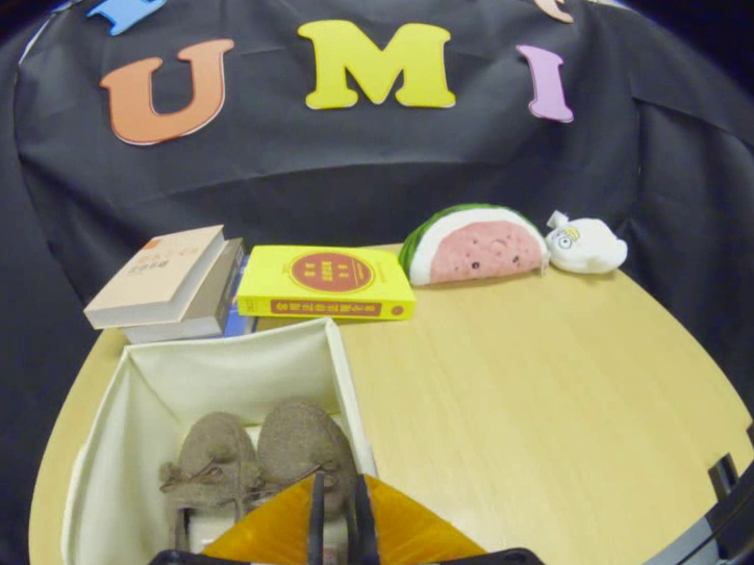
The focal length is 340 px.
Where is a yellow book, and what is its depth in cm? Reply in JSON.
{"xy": [305, 281], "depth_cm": 50.3}
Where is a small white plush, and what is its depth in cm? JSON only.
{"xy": [587, 252], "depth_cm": 56.2}
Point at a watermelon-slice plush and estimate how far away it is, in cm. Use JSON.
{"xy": [477, 241], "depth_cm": 53.8}
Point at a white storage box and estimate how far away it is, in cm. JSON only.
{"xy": [185, 380], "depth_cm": 27.8}
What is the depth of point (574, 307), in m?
0.53
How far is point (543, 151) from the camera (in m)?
0.69
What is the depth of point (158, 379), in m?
0.27
